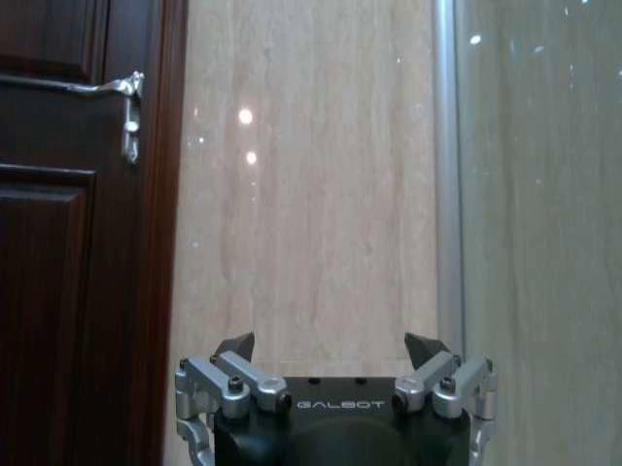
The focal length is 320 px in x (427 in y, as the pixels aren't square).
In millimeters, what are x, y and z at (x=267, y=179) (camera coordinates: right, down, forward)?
(-90, -82, 595)

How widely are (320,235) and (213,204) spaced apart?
20.3cm

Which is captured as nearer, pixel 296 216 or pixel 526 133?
pixel 296 216

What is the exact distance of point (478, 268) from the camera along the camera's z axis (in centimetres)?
63.4

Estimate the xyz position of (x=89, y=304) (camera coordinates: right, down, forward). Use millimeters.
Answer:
(-446, 101, 613)

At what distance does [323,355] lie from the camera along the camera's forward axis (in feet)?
1.89

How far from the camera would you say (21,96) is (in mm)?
627

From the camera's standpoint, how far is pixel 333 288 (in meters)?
0.59

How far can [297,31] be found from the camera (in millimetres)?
636

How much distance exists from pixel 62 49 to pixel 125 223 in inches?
12.06

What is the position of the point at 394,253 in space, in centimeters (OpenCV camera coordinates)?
(15.7, 2.6, 62.2)

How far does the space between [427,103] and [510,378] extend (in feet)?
1.52

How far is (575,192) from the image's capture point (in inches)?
28.26

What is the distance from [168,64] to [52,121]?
283 mm

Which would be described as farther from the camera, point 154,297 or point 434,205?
point 434,205

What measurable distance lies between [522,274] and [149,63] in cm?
81.5

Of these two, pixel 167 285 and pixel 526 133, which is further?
pixel 526 133

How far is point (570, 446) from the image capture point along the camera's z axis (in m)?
0.65

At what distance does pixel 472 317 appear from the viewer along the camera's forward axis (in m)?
0.61

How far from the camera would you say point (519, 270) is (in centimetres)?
66.8

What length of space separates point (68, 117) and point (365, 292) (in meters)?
0.66
